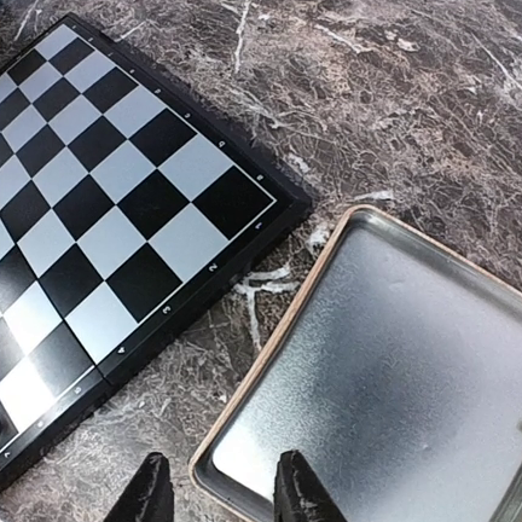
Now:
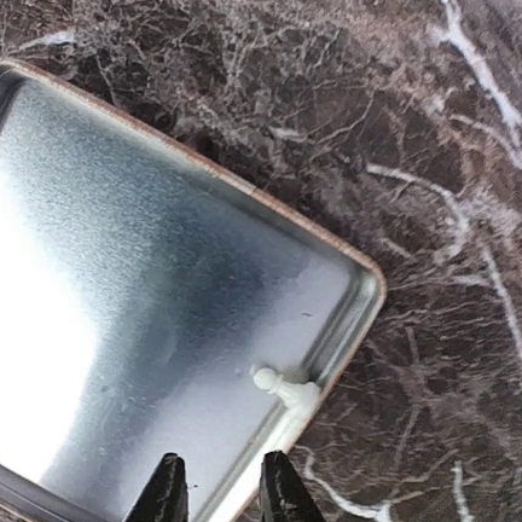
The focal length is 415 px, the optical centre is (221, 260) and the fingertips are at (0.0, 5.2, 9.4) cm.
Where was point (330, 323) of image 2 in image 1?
out of view
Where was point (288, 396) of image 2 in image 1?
out of view
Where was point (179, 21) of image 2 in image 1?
[456, 189]
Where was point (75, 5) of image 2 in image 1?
[389, 173]
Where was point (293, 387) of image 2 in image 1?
out of view
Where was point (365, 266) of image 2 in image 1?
out of view
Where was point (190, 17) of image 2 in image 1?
[462, 187]
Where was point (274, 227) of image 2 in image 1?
out of view
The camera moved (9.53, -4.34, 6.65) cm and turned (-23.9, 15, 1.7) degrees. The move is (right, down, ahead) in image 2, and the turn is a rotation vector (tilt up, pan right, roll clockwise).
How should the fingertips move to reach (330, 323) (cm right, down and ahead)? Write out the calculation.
Match in image 1: out of view, so can't triangulate
Depth by eye ≈ 15.3 cm
Right of the camera = (x - centre x) * depth / focal length = (330 - 221) * 15.3 / 415 = 4.0 cm
Down from the camera = (y - centre y) * depth / focal length = (323 - 260) * 15.3 / 415 = 2.3 cm
From the fingertips = (right, down, depth) - fingertips = (4.0, 2.3, 15.3) - (0.0, 5.2, 9.4) = (4.0, -2.9, 5.9) cm
Is that point where the fingertips would close? no
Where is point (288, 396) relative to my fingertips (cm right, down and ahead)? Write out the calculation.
Match in image 1: out of view, so can't triangulate
Depth by eye ≈ 14.7 cm
Right of the camera ≈ 2.5 cm
Down from the camera ≈ 5.1 cm
From the fingertips = (right, down, depth) - fingertips = (2.5, 5.1, 14.7) - (0.0, 5.2, 9.4) = (2.5, -0.1, 5.3) cm
Is that point where the fingertips would close? no
